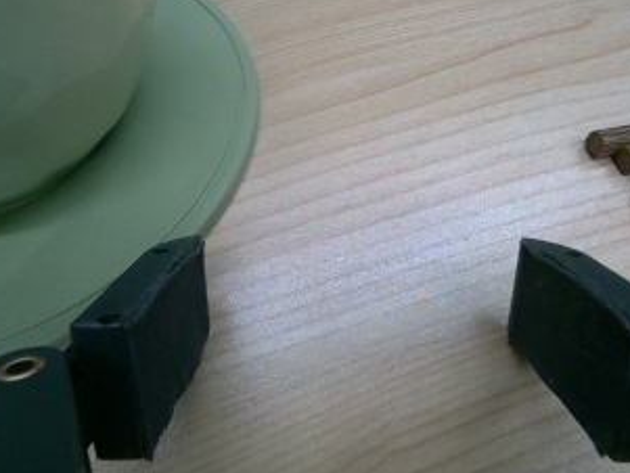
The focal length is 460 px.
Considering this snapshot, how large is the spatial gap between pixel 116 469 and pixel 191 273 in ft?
0.14

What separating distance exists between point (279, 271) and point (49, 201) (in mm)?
62

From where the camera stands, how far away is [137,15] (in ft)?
0.32

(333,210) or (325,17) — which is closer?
(333,210)

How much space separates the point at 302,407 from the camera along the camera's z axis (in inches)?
3.75

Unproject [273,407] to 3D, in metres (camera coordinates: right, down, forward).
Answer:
(-0.009, 0.036, 0.095)

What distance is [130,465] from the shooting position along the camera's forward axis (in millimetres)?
89

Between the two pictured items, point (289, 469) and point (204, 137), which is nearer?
point (289, 469)

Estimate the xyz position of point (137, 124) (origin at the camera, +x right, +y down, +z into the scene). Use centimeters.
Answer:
(-5.1, -3.2, 13.0)

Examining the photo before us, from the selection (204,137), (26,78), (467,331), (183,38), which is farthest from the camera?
(183,38)

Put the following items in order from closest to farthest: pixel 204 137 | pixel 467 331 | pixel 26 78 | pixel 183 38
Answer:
pixel 26 78 < pixel 467 331 < pixel 204 137 < pixel 183 38

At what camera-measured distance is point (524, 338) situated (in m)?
0.09

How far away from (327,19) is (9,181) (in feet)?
0.38

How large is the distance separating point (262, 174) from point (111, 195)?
3.9 centimetres

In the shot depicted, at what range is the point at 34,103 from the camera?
0.275 ft

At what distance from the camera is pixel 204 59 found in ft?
0.47

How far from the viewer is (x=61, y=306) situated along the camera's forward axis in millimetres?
101

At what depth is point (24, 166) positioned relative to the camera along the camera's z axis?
0.10 metres

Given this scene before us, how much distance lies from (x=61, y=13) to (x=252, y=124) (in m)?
0.06

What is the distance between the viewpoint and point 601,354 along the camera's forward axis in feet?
0.22

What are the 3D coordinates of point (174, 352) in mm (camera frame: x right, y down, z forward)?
(-23, 19, 75)

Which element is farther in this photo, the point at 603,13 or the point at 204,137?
the point at 603,13

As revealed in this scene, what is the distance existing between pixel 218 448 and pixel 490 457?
0.06 meters
